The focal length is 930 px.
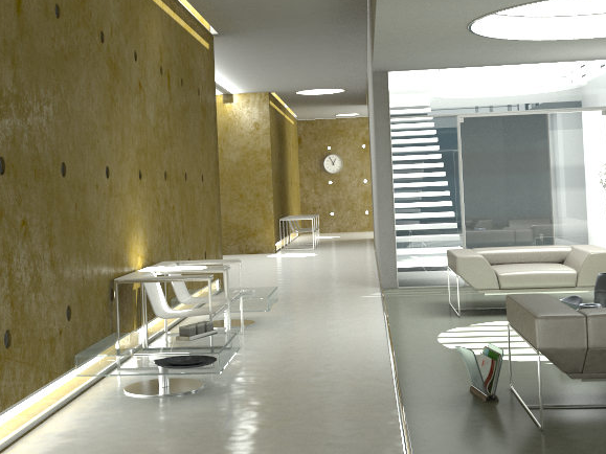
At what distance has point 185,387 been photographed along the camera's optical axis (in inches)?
239

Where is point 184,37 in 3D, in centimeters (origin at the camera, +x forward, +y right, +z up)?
(993, -128, 206)

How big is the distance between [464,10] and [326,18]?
3476 millimetres

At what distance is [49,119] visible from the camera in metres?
5.51

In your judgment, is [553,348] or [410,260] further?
[410,260]

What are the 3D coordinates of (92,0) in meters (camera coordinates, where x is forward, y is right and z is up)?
(6.48, -1.50, 1.62)

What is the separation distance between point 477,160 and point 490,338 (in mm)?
4269

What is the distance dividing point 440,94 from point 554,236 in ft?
7.26

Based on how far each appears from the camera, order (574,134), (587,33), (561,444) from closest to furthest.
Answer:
(561,444) → (587,33) → (574,134)

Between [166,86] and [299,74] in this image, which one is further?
[299,74]

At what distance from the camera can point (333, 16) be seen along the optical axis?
1088 centimetres

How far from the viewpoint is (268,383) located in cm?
616

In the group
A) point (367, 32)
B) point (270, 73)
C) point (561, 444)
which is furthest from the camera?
point (270, 73)

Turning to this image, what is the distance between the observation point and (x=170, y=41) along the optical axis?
914cm

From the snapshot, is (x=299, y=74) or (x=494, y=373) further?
(x=299, y=74)

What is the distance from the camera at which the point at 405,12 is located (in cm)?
766

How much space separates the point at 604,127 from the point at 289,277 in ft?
15.8

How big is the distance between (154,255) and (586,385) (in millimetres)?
3913

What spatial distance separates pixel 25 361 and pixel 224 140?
1410 centimetres

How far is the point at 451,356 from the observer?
6.91 m

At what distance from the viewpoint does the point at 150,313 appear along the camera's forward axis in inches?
313

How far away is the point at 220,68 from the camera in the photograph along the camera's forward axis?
589 inches

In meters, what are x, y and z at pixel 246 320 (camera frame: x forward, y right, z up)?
(9.11, -0.55, -0.91)
